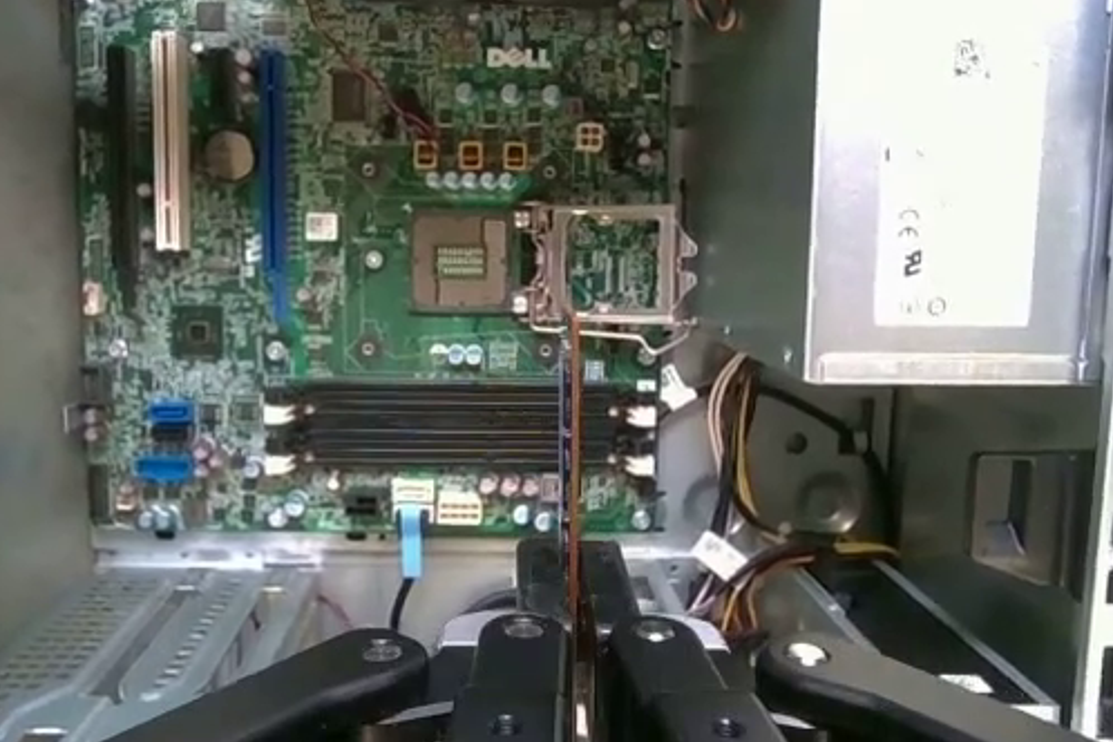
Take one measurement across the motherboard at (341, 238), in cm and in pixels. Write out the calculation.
Actual size ≈ 24.3 cm
Endpoints: (82, 240), (677, 237)
Size in pixels = √((677 − 82)² + (240 − 237)²) = 595 px
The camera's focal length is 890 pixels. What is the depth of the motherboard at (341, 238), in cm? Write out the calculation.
Depth = focal length × actual size ÷ size in pixels = 890 × 24.3 ÷ 595 = 36.3 cm
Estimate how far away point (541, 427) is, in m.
0.373
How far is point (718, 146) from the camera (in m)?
0.325
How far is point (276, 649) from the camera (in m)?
0.321
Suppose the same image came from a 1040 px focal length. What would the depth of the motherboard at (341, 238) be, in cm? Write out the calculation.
Depth = focal length × actual size ÷ size in pixels = 1040 × 24.3 ÷ 595 = 42.5 cm
